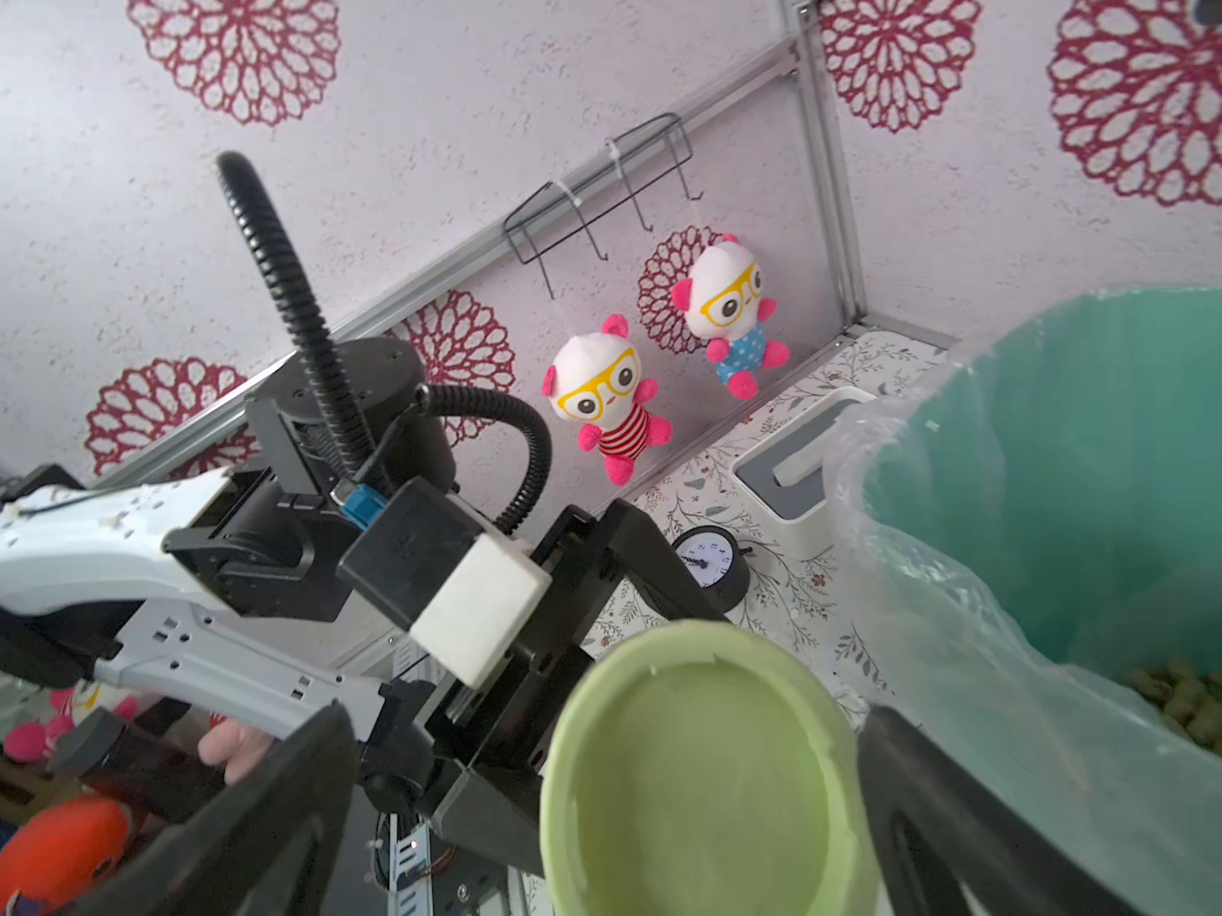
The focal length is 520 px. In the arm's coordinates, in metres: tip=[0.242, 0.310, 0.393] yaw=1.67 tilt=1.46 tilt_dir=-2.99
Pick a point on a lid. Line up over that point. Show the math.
Lid: at (700, 775)
Going straight down, the gripper lands at: (690, 834)
Error right in the image ≈ 0.006 m
Error up in the image ≈ 0.008 m
Image right, in the arm's axes = (cos(yaw), sin(yaw)) = (cos(1.67), sin(1.67)) = (-0.099, 0.995)
Image up, in the arm's axes = (-sin(yaw), cos(yaw)) = (-0.995, -0.099)
Move = error right × image right + error up × image up = 0.006 × (-0.099, 0.995) + 0.008 × (-0.995, -0.099) = (-0.009, 0.005) m
Goal = tip + move = (0.242, 0.310) + (-0.009, 0.005) = (0.233, 0.315) m
Distance to move = √((-0.009)² + 0.005²) = 0.010 m
Lined up already (within 0.02 m)? 0.010 < 0.02, so yes
